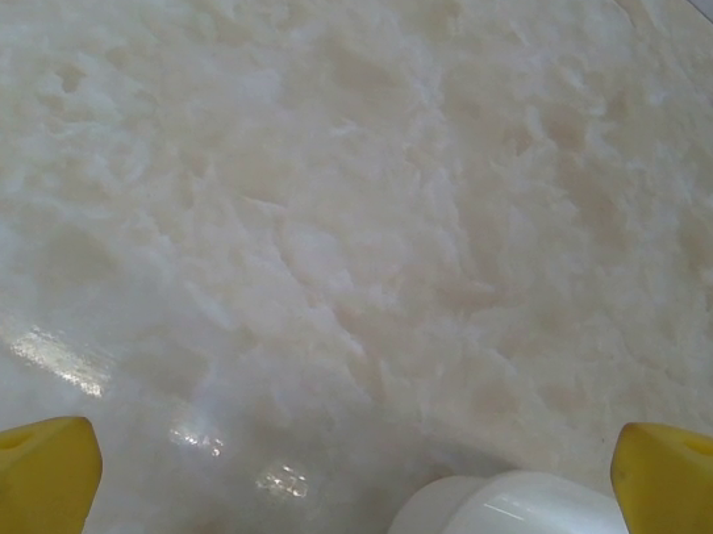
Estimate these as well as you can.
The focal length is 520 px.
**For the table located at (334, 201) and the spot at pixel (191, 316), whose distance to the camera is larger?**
The table located at (334, 201).

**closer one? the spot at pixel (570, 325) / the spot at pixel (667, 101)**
The spot at pixel (570, 325).

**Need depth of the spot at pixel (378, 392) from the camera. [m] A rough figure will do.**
0.26m.

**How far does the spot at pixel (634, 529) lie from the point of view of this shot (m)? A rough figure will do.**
0.09m.

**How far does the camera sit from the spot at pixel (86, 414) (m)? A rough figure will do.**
0.21m.

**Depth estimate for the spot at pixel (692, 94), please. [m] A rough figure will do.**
0.41m.

